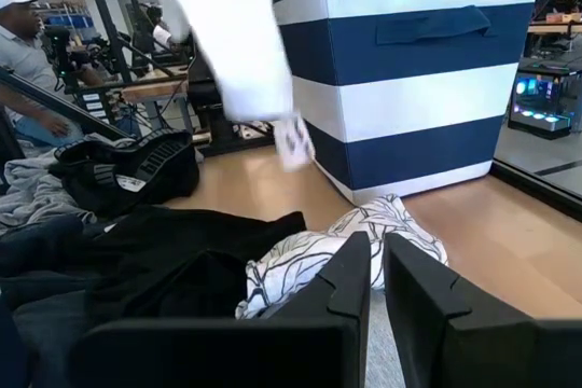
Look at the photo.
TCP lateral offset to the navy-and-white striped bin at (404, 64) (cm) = right: 5.7
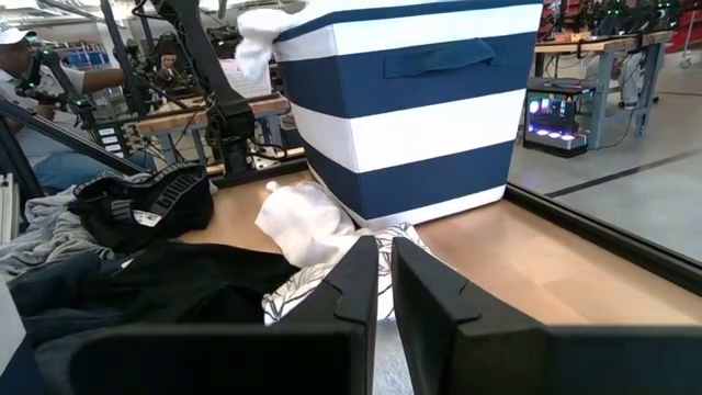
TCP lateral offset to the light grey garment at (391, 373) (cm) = right: 1.9
